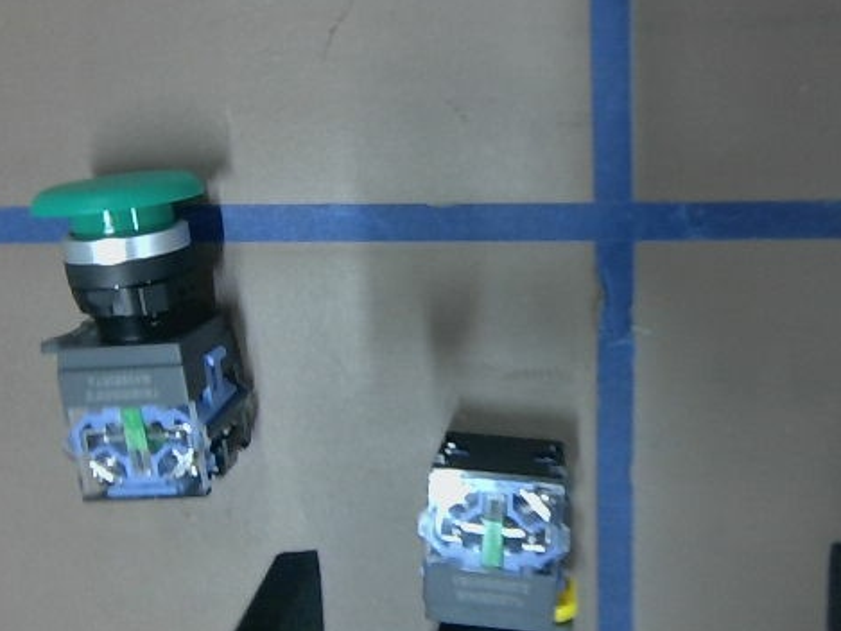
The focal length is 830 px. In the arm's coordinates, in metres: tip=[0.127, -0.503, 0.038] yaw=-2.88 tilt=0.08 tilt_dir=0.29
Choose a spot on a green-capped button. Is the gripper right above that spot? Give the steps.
Green-capped button: pixel (126, 203)
Going straight down, the gripper lands at: (569, 488)
Gap right in the image ≈ -0.101 m
Gap up in the image ≈ 0.071 m
Image right, in the arm's axes = (cos(yaw), sin(yaw)) = (cos(-2.88), sin(-2.88)) = (-0.966, -0.259)
Image up, in the arm's axes = (-sin(yaw), cos(yaw)) = (0.259, -0.966)
Move = gap right × image right + gap up × image up = -0.101 × (-0.966, -0.259) + 0.071 × (0.259, -0.966) = (0.116, -0.042) m
Goal = tip + move = (0.127, -0.503) + (0.116, -0.042) = (0.243, -0.545) m
Length of the move = √(0.116² + (-0.042)²) = 0.123 m
Lined up (within 0.02 m)? 0.123 ≥ 0.02, so no
